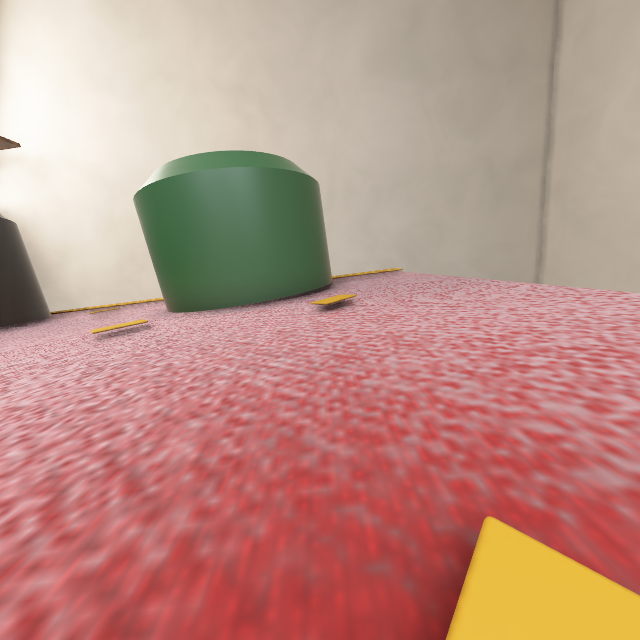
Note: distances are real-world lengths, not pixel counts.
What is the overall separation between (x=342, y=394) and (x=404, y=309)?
0.130 meters

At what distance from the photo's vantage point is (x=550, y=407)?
63mm

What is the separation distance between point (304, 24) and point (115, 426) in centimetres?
208.4

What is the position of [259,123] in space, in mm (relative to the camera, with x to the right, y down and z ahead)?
(-358, -1163, 1450)

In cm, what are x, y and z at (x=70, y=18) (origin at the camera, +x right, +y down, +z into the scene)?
(-136.3, -164.7, 133.9)

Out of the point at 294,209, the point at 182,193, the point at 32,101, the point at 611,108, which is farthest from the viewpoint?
the point at 32,101

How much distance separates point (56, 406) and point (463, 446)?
0.147 metres

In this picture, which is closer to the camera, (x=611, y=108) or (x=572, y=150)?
(x=611, y=108)

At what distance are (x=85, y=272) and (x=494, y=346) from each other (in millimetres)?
2278

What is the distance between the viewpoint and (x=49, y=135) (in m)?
1.464

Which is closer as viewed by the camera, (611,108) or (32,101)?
(611,108)

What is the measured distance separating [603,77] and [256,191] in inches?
76.60

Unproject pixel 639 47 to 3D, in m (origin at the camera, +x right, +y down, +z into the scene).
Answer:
(1.350, -1.151, 1.035)

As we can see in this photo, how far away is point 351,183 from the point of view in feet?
4.994

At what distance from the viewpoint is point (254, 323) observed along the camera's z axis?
0.698 ft

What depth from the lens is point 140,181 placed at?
1.520 metres

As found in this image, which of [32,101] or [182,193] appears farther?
[32,101]

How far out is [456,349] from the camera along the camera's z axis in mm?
106

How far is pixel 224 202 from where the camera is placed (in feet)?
0.981

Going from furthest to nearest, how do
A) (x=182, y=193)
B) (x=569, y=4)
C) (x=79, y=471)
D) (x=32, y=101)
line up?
(x=32, y=101) → (x=569, y=4) → (x=182, y=193) → (x=79, y=471)

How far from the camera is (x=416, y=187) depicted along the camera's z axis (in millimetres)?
1527

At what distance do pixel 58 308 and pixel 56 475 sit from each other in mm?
2395

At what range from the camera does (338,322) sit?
179mm
